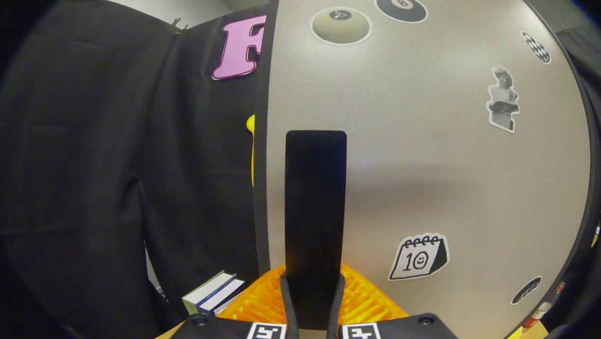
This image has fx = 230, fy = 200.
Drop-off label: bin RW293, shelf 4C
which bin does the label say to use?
Bin RW293
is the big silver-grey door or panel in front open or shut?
Looks shut
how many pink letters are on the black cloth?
There's one pink letter, an F.
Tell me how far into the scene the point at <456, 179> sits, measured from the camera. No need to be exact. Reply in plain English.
From the look of it, the point at <456, 179> is 134 mm from the camera.
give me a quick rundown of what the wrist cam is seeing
A large silver-grey panel with a tall black handle-like bar and several stickers fills most of the view. Black cloth hangs on the left with a pink letter F on it, and a few books or boxes sit below. The gripper's orange fingers and black-and-white markers show at the bottom edge.
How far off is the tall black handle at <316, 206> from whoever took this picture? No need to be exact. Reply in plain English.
The distance from the camera to the tall black handle at <316, 206> is 111 mm.
